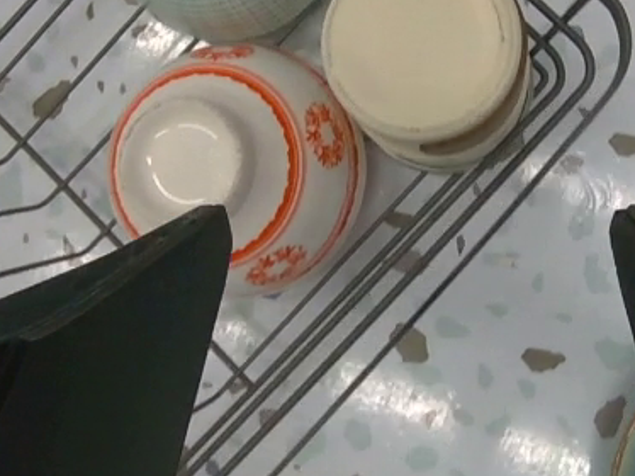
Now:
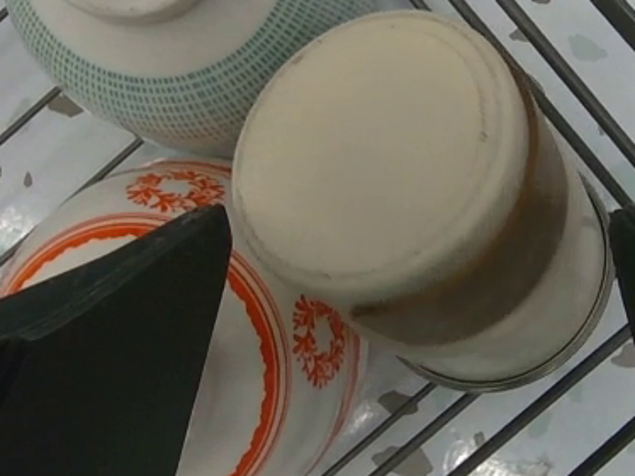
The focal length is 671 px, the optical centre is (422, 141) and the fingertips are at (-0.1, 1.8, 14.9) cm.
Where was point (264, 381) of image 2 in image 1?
[287, 157]
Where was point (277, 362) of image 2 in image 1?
[296, 148]
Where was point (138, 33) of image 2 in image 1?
out of view
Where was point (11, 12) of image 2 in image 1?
out of view
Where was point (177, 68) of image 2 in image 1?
out of view
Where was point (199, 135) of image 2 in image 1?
[234, 17]
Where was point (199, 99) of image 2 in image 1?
out of view
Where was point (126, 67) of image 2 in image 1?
out of view
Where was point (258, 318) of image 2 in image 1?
[281, 116]
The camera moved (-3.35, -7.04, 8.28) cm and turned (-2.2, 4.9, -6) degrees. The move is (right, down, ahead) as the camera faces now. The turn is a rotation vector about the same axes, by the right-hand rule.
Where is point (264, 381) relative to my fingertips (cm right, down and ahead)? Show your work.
Same point in image 1: (287, 157)
Lens distortion: small
Without the rotation = (287, 157) rotated by (2.2, -4.9, 6) degrees = (227, 114)
Parallax in y = 114 − 381 = -267 px
Pixels from centre = 114 − 141 = -27 px
Depth = (focal length × move down − pixels from centre × move ahead) / parallax = (671 × (-7.04) − (-27) × 8.28) / (-267) = (-4723.84 − (-223.56)) / (-267) = -4500.28 / (-267) = 16.9 cm
Right of the camera = (x − centre x) × depth / focal length = (264 − 422) × 16.9 / 671 = -4.0 cm
Down from the camera = (y − centre y) × depth / focal length = (381 − 141) × 16.9 / 671 = 6.0 cm
Offset = (right, down, depth) − fingertips = (-4.0, 6.0, 16.9) − (-0.1, 1.8, 14.9) = (-3.9, 4.2, 2.0) cm
If I closed now, would that point be between the fingertips? no
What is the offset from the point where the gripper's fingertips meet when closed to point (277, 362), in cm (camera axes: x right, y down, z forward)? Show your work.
Same point in image 1: (296, 148)
Lens distortion: small
Without the rotation = (296, 148) rotated by (2.2, -4.9, 6) degrees = (237, 106)
Parallax in y = 106 − 362 = -256 px
Pixels from centre = 106 − 141 = -35 px
Depth = (focal length × move down − pixels from centre × move ahead) / parallax = (671 × (-7.04) − (-35) × 8.28) / (-256) = (-4723.84 − (-289.8)) / (-256) = -4434.04 / (-256) = 17.3 cm
Right of the camera = (x − centre x) × depth / focal length = (277 − 422) × 17.3 / 671 = -3.7 cm
Down from the camera = (y − centre y) × depth / focal length = (362 − 141) × 17.3 / 671 = 5.7 cm
Offset = (right, down, depth) − fingertips = (-3.7, 5.7, 17.3) − (-0.1, 1.8, 14.9) = (-3.6, 3.9, 2.4) cm
If I closed now, would that point be between the fingertips? no
